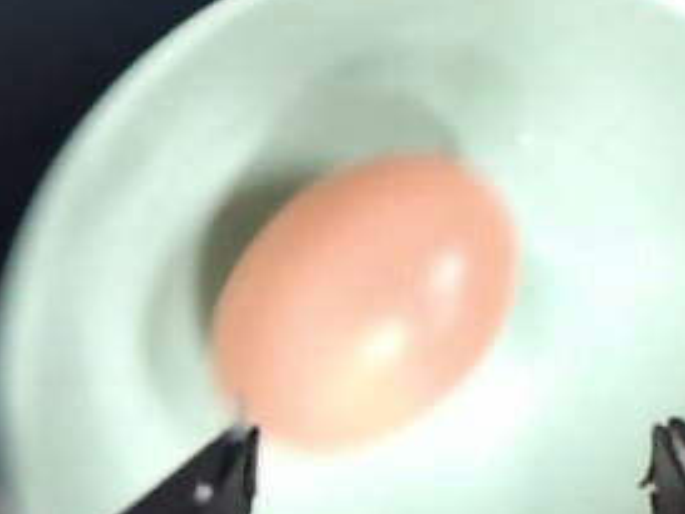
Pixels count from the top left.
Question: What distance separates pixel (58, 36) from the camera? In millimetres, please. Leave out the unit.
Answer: 225

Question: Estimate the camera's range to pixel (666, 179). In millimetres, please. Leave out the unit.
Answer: 201

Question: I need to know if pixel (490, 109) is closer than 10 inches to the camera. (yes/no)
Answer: Yes.

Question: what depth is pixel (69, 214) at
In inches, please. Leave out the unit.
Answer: 6.6

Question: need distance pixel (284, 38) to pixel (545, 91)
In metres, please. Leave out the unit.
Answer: 0.050

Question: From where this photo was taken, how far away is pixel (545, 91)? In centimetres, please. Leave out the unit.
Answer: 20.0

